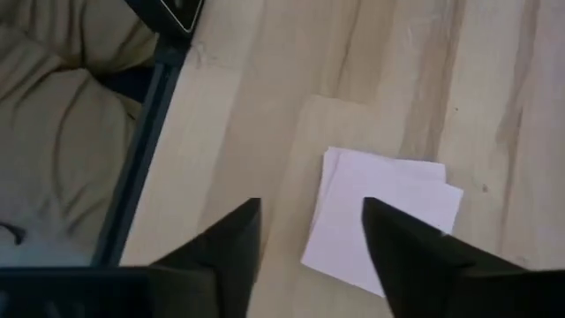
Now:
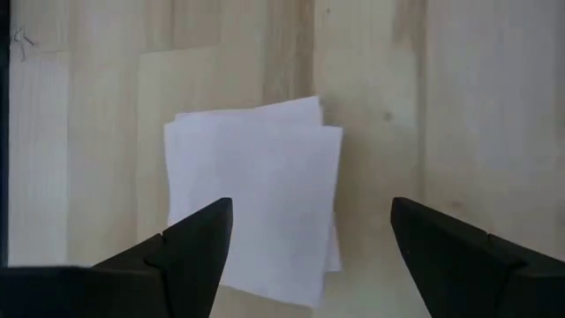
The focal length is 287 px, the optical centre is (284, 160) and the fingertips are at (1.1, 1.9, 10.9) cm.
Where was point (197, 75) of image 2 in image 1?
[352, 123]
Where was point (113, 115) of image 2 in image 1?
[271, 132]
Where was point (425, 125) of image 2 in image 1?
[508, 201]
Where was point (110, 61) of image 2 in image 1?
[278, 91]
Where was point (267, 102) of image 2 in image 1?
[403, 156]
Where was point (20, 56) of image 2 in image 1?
[196, 64]
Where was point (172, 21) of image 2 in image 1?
[339, 78]
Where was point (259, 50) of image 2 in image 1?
[403, 120]
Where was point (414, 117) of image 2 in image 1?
[502, 194]
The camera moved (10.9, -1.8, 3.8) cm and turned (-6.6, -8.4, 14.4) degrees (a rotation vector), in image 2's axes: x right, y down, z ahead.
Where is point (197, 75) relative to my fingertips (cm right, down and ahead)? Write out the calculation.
In image 1: (352, 123)
Lens distortion: small
Without the rotation = (352, 123) rotated by (6.6, 8.4, -14.4) degrees = (384, 64)
Parallax in x = 384 - 197 = 187 px
Pixels from centre = 384 - 284 = 100 px
Depth = (focal length * move right - pixels from centre * move ahead) / parallax = (287 * 10.9 - 100 * 3.8) / 187 = (3128.3 - 380) / 187 = 2748.3 / 187 = 14.7 cm
Right of the camera = (x - centre x) * depth / focal length = (197 - 284) * 14.7 / 287 = -4.5 cm
Down from the camera = (y - centre y) * depth / focal length = (75 - 160) * 14.7 / 287 = -4.4 cm
From the fingertips = (right, down, depth) - fingertips = (-4.5, -4.4, 14.7) - (1.1, 1.9, 10.9) = (-5.6, -6.3, 3.8) cm
Would the fingertips close on that exact spot? no
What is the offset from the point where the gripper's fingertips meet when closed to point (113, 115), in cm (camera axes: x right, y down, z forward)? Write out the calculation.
In image 1: (271, 132)
Lens distortion: small
Without the rotation = (271, 132) rotated by (6.6, 8.4, -14.4) degrees = (302, 97)
Parallax in x = 302 - 113 = 189 px
Pixels from centre = 302 - 284 = 18 px
Depth = (focal length * move right - pixels from centre * move ahead) / parallax = (287 * 10.9 - 18 * 3.8) / 189 = (3128.3 - 68.4) / 189 = 3059.9 / 189 = 16.2 cm
Right of the camera = (x - centre x) * depth / focal length = (113 - 284) * 16.2 / 287 = -9.7 cm
Down from the camera = (y - centre y) * depth / focal length = (115 - 160) * 16.2 / 287 = -2.5 cm
From the fingertips = (right, down, depth) - fingertips = (-9.7, -2.5, 16.2) - (1.1, 1.9, 10.9) = (-10.8, -4.4, 5.3) cm
Would the fingertips close on that exact spot? no
